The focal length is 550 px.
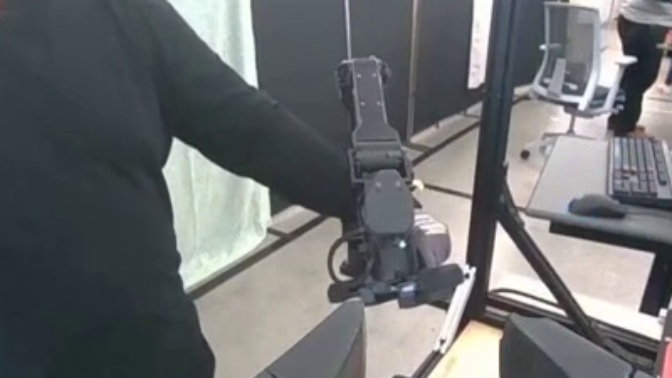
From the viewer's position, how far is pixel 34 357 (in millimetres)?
540

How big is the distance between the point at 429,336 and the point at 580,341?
2241 mm

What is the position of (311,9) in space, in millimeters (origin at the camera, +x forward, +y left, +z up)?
(3052, 124, 969)

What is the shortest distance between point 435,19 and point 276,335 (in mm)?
2874

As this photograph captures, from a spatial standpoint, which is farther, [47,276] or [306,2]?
[306,2]

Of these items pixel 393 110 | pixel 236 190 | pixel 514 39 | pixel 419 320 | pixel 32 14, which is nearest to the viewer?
pixel 32 14

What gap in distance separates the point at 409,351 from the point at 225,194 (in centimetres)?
121.9

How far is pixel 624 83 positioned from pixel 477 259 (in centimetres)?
318.3

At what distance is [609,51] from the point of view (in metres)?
3.627

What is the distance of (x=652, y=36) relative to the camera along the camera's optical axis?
10.943ft

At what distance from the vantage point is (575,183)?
1.299 meters

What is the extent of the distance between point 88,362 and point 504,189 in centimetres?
61.3

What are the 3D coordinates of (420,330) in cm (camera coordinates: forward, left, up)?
(226.6, -36.1, -59.9)

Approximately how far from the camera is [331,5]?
3186mm

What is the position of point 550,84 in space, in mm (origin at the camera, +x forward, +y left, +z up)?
(3721, -1483, 719)

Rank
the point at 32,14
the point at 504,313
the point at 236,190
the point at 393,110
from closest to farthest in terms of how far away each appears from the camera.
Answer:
1. the point at 32,14
2. the point at 504,313
3. the point at 236,190
4. the point at 393,110

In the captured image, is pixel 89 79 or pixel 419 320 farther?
pixel 419 320

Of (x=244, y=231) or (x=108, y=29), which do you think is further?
(x=244, y=231)

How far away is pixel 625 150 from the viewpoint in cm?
145.7

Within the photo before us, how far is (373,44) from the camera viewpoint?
3.603 meters

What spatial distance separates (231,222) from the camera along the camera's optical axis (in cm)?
284.7

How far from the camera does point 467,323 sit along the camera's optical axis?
92.5cm

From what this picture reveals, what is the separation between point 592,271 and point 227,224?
1.846 meters
